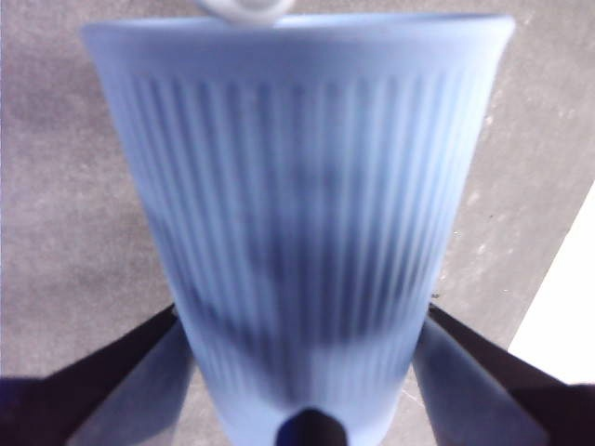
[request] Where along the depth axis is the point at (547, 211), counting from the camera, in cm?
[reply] About 53.4 centimeters.
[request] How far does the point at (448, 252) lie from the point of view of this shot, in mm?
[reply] About 403 millimeters.
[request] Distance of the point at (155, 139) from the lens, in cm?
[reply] About 6.1 centimeters.
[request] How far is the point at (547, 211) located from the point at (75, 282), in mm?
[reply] About 540 millimeters.
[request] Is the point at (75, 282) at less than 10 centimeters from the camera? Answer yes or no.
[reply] No.
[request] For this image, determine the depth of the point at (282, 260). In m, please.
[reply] About 0.067 meters.
